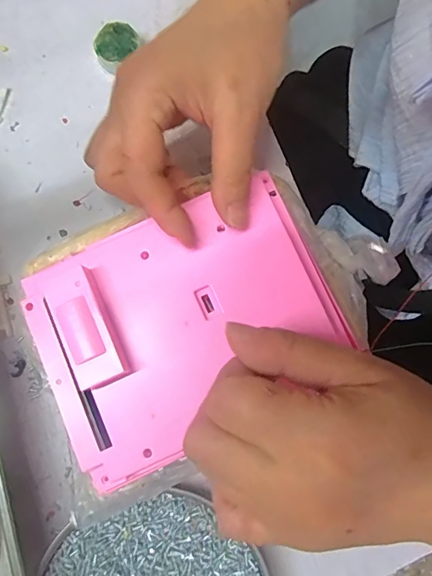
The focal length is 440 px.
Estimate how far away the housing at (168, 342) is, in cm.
23.2
